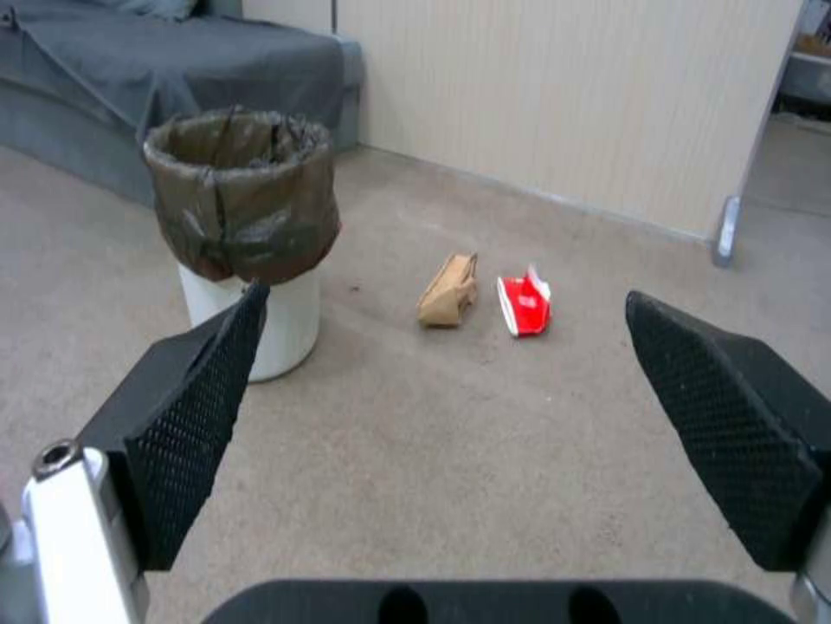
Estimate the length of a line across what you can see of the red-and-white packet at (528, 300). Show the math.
Real size ≈ 9.3 cm
Opposite edges: (502, 307), (550, 295)
Size in pixels = √((550 − 502)² + (307 − 295)²) = 49 px
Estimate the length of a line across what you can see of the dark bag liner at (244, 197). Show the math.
Real size ≈ 22.7 cm
Opposite edges: (155, 205), (333, 190)
Size in pixels = √((333 − 155)² + (205 − 190)²) = 179 px
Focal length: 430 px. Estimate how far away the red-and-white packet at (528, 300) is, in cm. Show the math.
Distance = focal length × real size / size in pixels = 430 × 9.3 / 49 = 81.6 cm
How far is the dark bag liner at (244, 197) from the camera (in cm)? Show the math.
Distance = focal length × real size / size in pixels = 430 × 22.7 / 179 = 54.5 cm
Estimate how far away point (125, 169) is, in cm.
108.1
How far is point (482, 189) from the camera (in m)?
1.401
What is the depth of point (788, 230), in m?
1.378
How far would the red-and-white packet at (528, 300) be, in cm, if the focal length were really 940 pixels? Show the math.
Distance = focal length × real size / size in pixels = 940 × 9.3 / 49 = 178.4 cm
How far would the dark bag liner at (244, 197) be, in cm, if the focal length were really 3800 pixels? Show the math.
Distance = focal length × real size / size in pixels = 3800 × 22.7 / 179 = 481.9 cm
